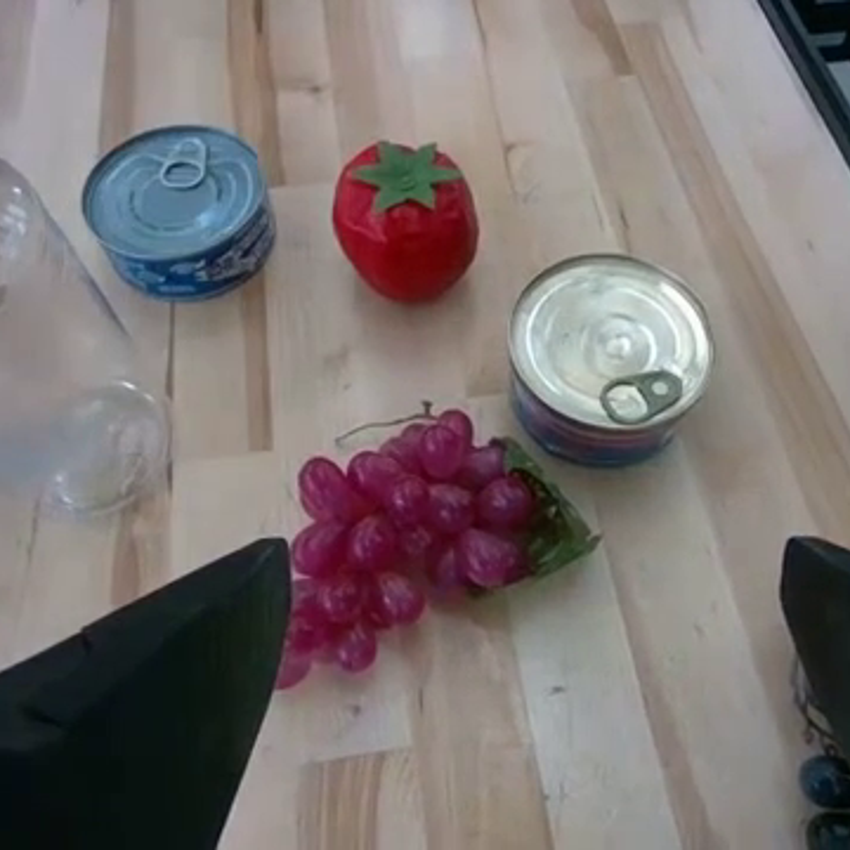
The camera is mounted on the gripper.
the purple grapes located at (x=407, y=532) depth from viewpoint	27.4 cm
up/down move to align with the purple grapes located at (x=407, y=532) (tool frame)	down by 7.2 cm
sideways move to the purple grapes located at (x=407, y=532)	left by 3.4 cm
